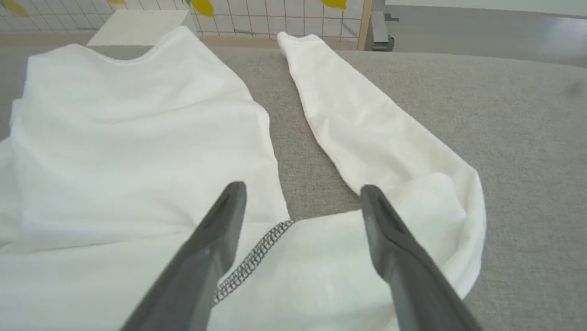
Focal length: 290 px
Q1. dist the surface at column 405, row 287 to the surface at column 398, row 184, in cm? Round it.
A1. about 12 centimeters

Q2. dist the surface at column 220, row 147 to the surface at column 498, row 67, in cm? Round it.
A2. about 27 centimeters

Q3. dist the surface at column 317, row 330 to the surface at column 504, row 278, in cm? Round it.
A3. about 10 centimeters

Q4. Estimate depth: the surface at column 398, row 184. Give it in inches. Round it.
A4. about 7 inches

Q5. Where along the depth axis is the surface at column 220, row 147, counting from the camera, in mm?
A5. about 202 millimeters

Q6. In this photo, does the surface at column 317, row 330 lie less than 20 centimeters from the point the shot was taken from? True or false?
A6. true

